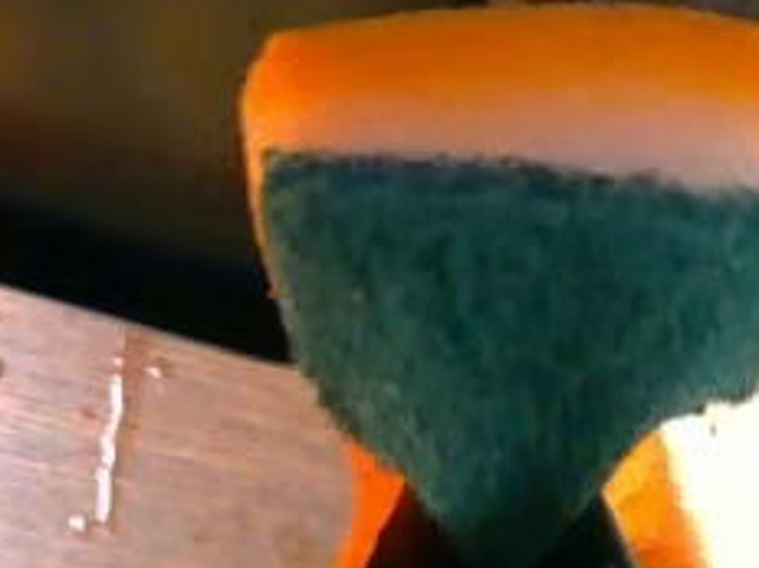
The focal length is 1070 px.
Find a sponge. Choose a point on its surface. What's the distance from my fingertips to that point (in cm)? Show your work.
Where the fingertips would meet: at (502, 508), depth ≈ 9.5 cm
Sponge: at (579, 215), depth ≈ 7.1 cm
Ahead = object depth − fingertip depth = 7.1 − 9.5 = -2.4 cm
Right of the fingertips ≈ 0.5 cm
Down from the fingertips ≈ -2.8 cm
Straight-line distance = √(ahead² + right² + down²) = √((-2.4)² + 0.5² + (-2.8)²) = 3.7 cm
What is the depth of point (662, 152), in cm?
7.5
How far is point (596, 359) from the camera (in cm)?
7.3
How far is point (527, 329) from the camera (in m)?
0.072
